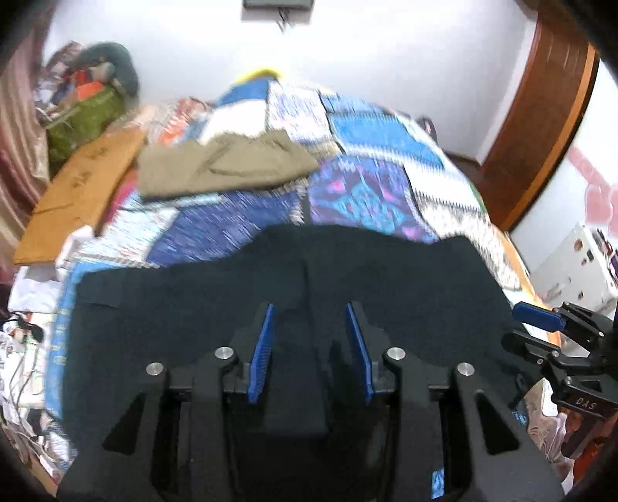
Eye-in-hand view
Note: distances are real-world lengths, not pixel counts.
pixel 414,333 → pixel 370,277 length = 2.4 inches.
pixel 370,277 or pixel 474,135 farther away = Pixel 474,135.
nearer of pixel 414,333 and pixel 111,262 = Pixel 414,333.
